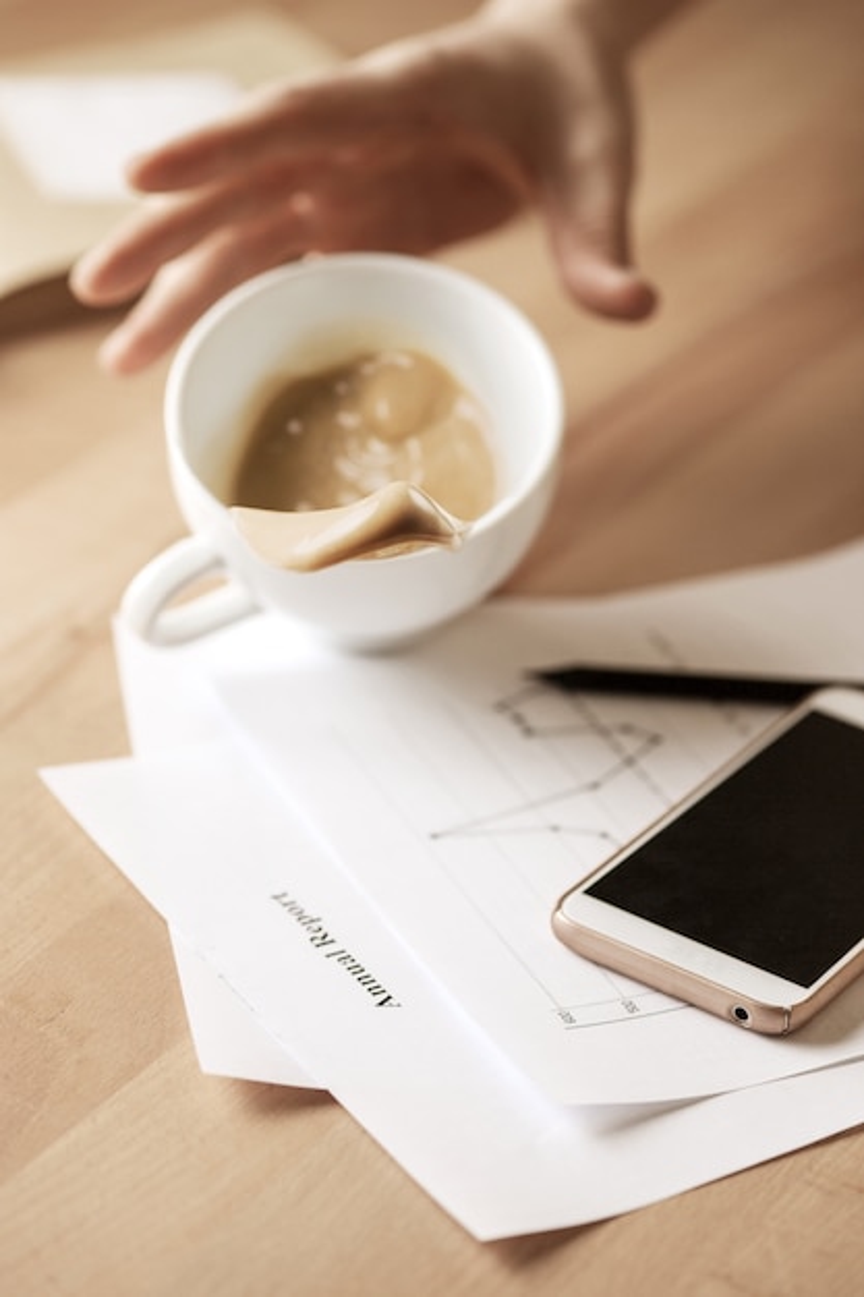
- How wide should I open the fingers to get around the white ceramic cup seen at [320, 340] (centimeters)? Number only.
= 9.3
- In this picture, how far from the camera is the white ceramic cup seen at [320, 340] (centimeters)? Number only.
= 60.4
